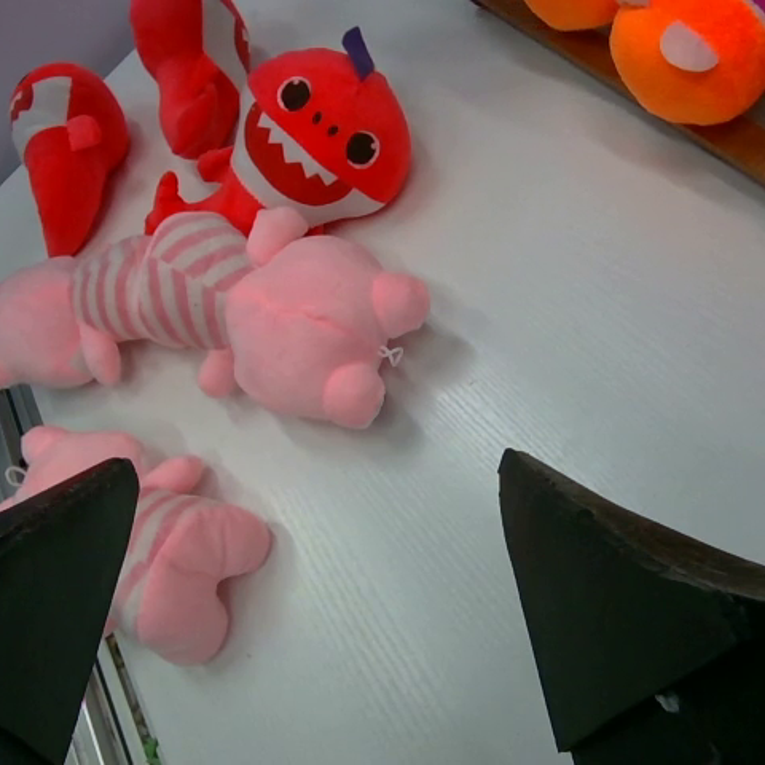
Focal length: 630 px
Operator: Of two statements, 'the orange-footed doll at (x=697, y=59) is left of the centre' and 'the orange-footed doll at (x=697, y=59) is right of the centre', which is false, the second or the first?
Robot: the first
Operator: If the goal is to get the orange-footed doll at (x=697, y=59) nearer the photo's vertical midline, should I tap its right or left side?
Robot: right
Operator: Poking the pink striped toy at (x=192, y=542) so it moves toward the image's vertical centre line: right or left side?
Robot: left
